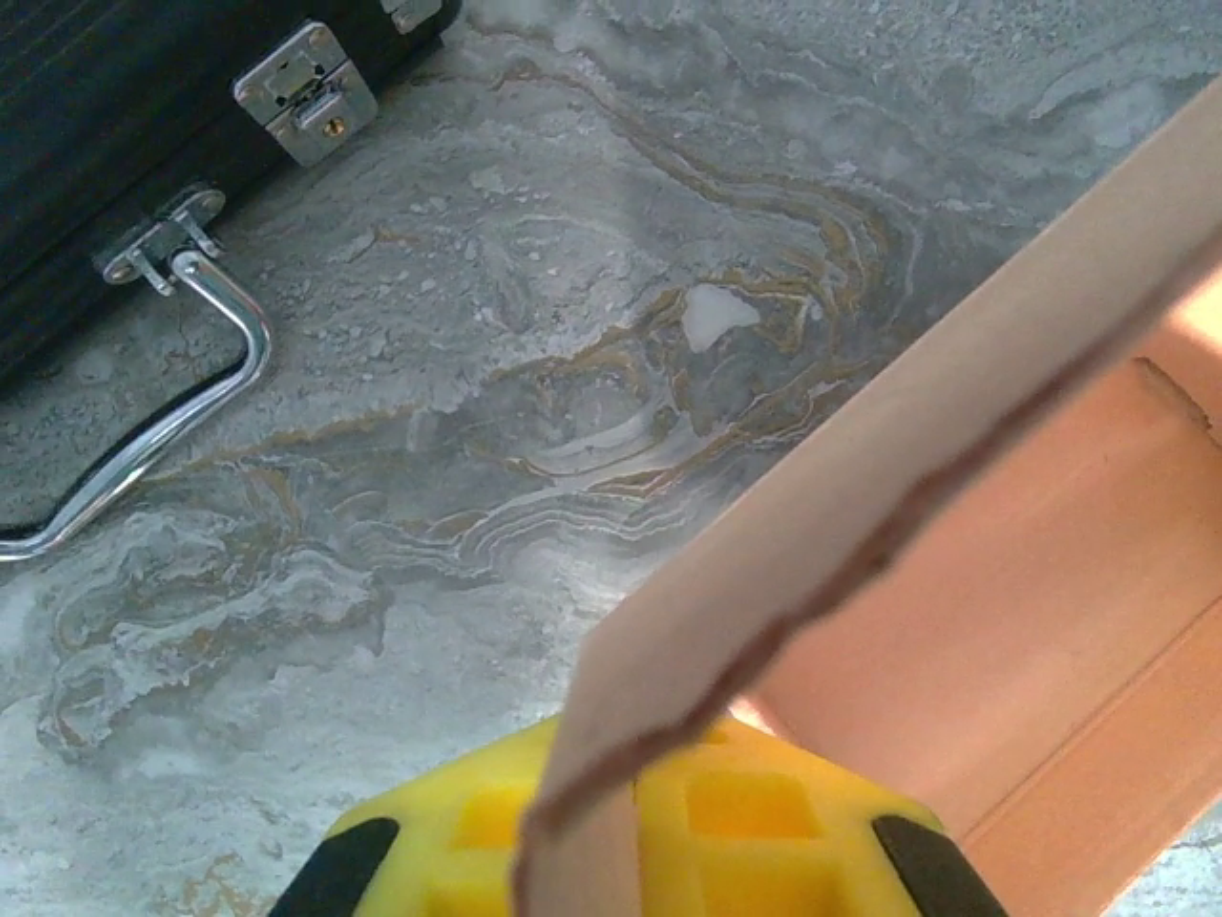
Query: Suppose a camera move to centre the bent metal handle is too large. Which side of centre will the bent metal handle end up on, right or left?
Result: Right
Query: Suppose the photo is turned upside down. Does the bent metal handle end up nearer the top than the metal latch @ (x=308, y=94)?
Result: Yes
